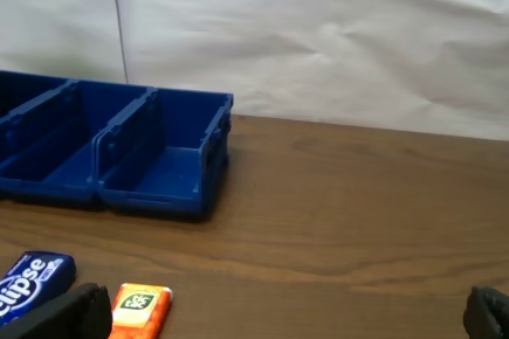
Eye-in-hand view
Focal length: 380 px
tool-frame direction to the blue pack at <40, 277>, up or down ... down
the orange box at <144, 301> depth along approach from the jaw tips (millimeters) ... 121
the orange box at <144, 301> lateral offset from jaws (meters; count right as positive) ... -0.11
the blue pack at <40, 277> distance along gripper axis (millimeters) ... 127
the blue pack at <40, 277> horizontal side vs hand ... left
